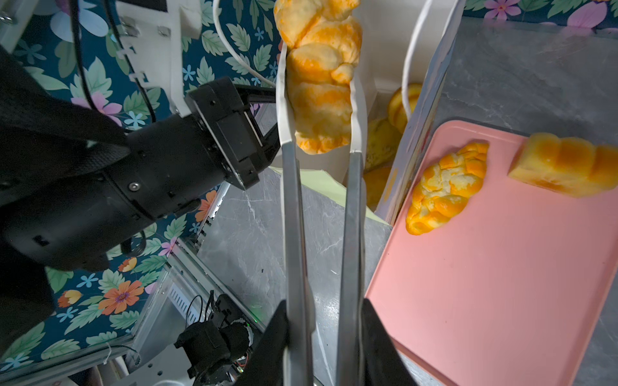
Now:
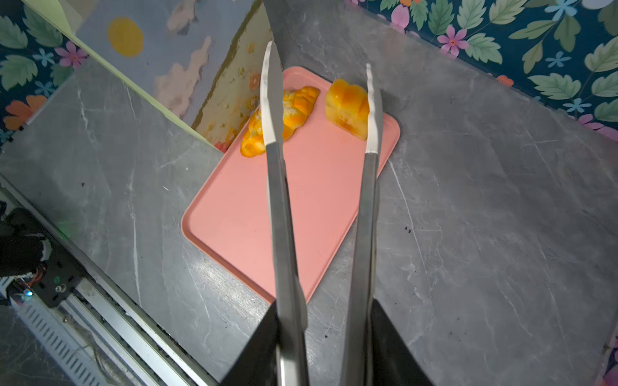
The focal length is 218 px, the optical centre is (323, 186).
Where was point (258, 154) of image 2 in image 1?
[427, 231]
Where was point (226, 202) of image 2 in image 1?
[402, 287]
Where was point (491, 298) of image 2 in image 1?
out of view
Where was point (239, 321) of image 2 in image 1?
out of view
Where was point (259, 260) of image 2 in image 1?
[462, 360]
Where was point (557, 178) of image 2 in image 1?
out of view
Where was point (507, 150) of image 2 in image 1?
out of view
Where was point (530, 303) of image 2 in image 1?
out of view
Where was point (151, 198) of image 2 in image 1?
[322, 283]
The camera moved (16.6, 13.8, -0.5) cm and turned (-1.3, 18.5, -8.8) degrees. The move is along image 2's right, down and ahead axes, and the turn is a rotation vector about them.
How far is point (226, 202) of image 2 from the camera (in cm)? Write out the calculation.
In image 1: (402, 287)
Lens distortion: small
Without the rotation = (402, 287) rotated by (1.3, -18.5, 8.8) degrees = (314, 281)
Shift in x = 314 - 226 = 88 px
Pixels from centre = 314 - 323 = -9 px
Depth = (focal length * move right - pixels from centre * move ahead) / shift = (218 * 16.6 - (-9) * (-0.5)) / 88 = (3618.8 - 4.5) / 88 = 3614.3 / 88 = 41.1 cm
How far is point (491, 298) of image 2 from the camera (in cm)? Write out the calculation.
In image 1: out of view, so can't triangulate
Depth ≈ 35.3 cm
